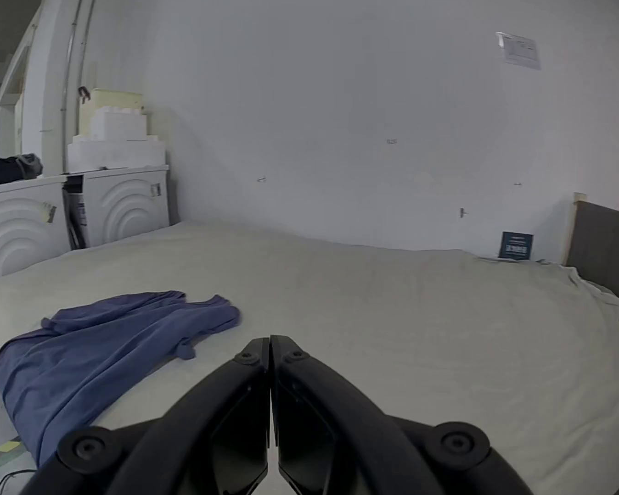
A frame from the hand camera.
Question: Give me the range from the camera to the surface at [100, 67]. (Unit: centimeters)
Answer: It's about 127.4 centimeters away.

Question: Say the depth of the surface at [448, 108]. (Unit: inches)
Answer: 36.8 inches from the camera.

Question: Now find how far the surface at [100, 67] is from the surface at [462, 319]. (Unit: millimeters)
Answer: Around 2682 millimeters, point to point.

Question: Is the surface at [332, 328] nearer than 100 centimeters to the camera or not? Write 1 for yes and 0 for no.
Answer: 1

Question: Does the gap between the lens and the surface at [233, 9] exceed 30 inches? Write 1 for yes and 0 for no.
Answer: 1

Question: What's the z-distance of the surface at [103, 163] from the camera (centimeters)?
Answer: 95.4 centimeters from the camera.

